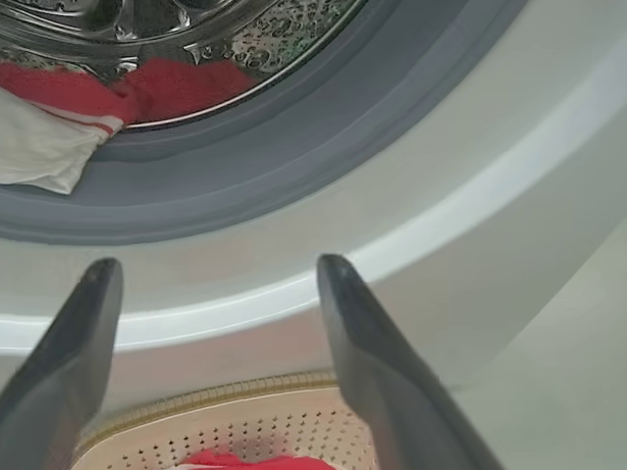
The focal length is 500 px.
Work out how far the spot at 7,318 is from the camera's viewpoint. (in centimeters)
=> ~24.8 cm
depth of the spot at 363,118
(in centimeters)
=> ~22.8 cm
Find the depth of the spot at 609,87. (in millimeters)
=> ~237 mm
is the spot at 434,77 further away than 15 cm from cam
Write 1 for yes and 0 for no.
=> 1
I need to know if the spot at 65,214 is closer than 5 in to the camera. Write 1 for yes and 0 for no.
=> 0
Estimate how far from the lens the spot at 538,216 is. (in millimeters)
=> ~309 mm
